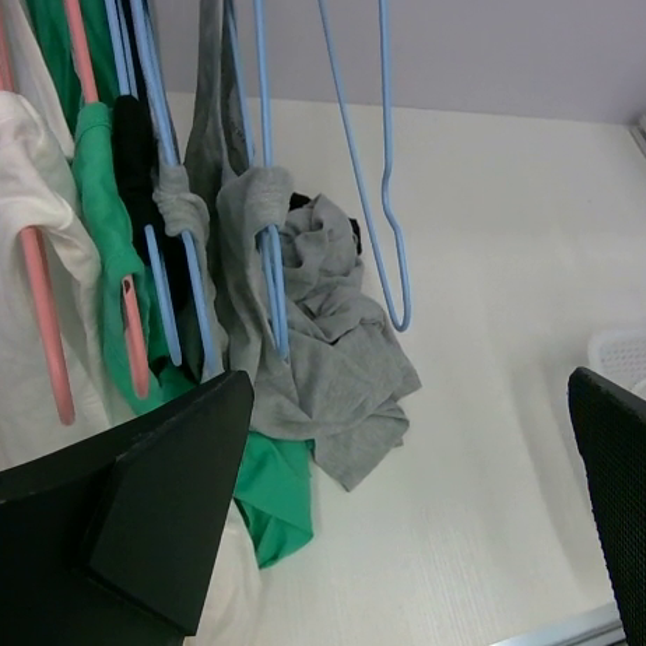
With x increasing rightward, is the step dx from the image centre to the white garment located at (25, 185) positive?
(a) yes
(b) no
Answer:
b
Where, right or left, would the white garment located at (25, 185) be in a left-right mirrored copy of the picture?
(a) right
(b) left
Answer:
a
